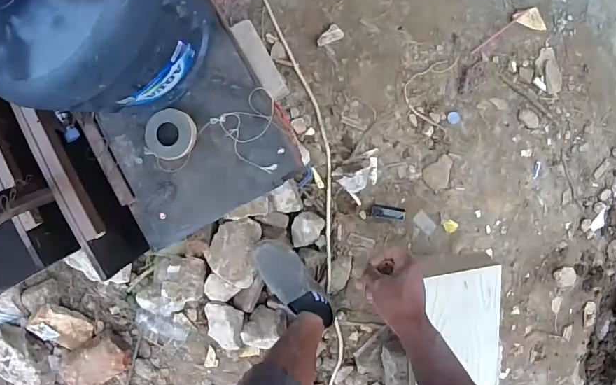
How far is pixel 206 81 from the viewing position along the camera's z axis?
72.6cm

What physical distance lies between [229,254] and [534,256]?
83.0cm

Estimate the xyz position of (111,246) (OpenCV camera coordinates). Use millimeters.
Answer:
(-377, 104, 763)

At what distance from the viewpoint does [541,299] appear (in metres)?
1.092

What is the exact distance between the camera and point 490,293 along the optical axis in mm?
845

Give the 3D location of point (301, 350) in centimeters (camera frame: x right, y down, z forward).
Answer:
(-0.7, 31.3, 81.3)

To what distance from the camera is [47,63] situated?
39.4 cm

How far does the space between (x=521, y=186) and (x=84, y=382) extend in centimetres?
132.1

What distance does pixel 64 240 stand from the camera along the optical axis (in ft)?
2.450

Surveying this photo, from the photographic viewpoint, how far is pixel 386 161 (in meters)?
1.061

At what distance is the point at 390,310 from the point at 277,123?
0.383m

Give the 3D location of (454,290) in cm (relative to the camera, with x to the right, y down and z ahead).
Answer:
(31.0, 20.4, 85.1)

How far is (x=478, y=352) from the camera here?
85.4cm

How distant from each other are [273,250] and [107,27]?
67.1 centimetres

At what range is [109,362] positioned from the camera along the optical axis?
99.6cm

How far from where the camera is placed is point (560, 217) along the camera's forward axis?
3.533 feet
